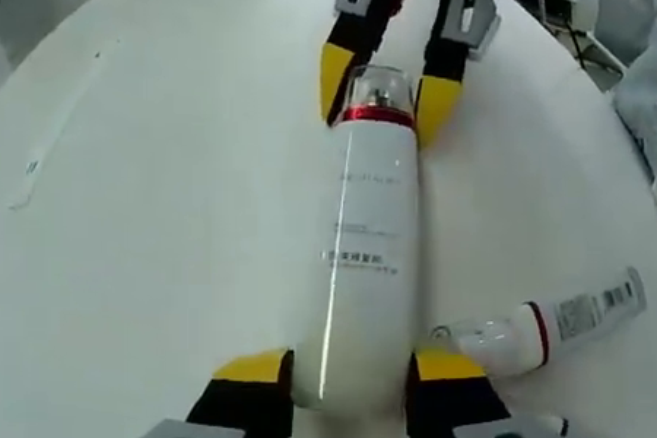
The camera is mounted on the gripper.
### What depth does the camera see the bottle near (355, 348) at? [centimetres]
I'd say 8.9 cm.

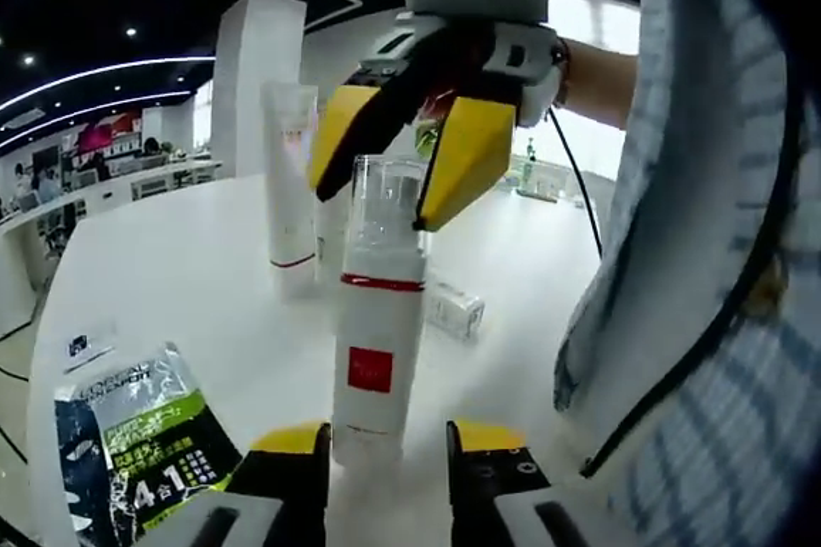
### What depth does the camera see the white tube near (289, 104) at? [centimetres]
I'd say 19.3 cm.

